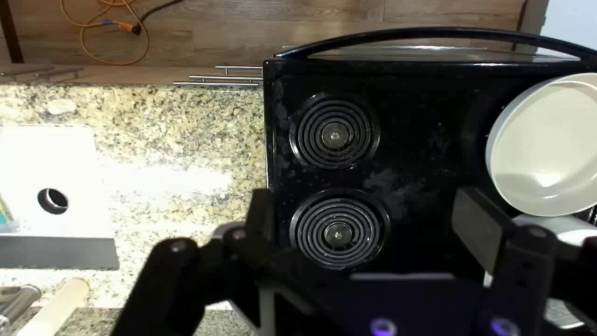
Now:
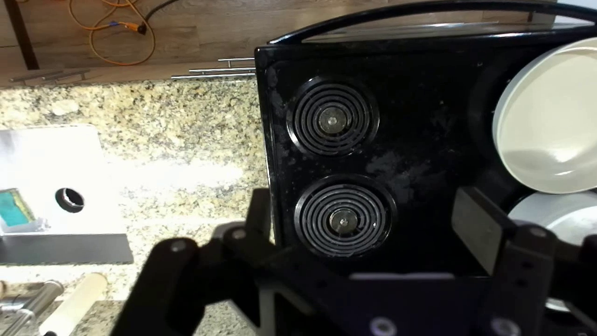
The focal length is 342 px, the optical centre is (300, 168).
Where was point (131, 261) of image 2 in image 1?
[117, 267]
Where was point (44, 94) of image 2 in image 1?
[41, 91]
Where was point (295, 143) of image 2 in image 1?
[297, 155]
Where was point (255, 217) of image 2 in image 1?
on the gripper
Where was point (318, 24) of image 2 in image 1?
[324, 41]
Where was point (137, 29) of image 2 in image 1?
[132, 30]
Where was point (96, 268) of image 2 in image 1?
[78, 273]
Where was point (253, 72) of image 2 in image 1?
[256, 82]
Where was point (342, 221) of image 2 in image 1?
[337, 234]
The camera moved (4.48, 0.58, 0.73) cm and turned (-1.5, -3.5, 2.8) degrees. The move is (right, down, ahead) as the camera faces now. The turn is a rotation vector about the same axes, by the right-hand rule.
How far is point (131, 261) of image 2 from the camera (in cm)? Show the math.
In image 1: (117, 267)
Lens distortion: small
With the camera's turn undone = (117, 267) rotated by (1.5, 3.5, -2.8) degrees = (149, 263)
Parallax in x = 149 − 131 = 18 px
Pixels from centre = 149 − 300 = -151 px
Depth = (focal length × move right − pixels from centre × move ahead) / parallax = (342 × 4.48 − (-151) × 0.73) / 18 = (1532.16 − (-110.23)) / 18 = 1642.39 / 18 = 91.2 cm
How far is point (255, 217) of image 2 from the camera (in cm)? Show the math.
In image 1: it moves with the camera, so can't triangulate
Estimated depth ≈ 12.9 cm
